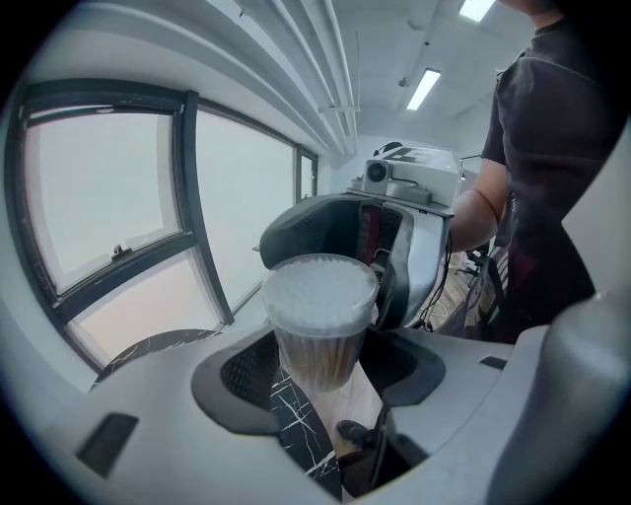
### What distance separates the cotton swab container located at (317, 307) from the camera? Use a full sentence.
The depth of the cotton swab container located at (317, 307) is 7.6cm.

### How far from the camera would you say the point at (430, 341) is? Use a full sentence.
From the viewpoint of this photo, the point at (430, 341) is 6.2cm away.

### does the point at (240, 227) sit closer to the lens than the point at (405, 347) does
no

